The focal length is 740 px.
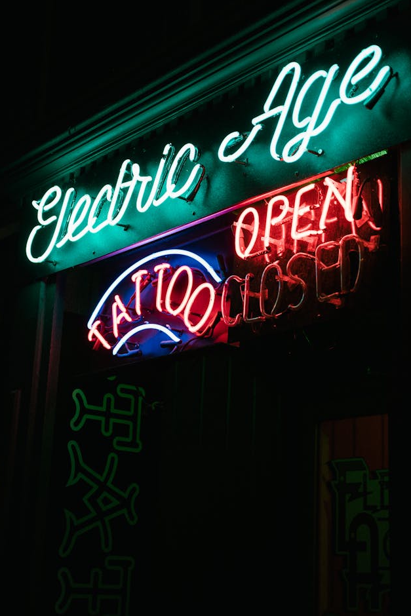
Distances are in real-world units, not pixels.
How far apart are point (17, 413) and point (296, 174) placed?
3.34 meters

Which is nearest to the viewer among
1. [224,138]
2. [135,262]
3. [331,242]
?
[331,242]

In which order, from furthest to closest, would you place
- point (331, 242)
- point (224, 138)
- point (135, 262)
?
point (135, 262), point (224, 138), point (331, 242)

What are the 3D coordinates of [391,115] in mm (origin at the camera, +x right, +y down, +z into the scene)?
(1074, -1110, 4263)

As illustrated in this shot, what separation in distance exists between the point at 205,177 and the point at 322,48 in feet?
4.01

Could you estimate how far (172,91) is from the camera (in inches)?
230

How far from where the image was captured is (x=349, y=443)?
5280mm

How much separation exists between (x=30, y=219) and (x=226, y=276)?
2.44 metres

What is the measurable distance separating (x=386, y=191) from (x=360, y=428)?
1797 mm

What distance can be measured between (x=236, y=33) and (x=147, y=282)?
204 centimetres

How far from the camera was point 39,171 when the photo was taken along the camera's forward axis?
23.2 ft

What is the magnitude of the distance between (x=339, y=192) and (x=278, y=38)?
1329 millimetres

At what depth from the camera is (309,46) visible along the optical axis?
5012 millimetres

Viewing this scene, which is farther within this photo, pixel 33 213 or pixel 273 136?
pixel 33 213

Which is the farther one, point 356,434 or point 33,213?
point 33,213

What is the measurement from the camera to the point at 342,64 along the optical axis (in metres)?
4.70

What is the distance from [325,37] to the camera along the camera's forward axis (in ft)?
16.1

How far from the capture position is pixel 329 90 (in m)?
4.69

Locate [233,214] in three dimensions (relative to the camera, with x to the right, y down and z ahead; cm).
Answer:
(21, -73, 576)

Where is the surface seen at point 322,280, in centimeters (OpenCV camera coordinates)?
(71, -16, 449)

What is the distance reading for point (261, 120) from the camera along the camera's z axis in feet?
16.7

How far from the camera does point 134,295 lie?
623 cm
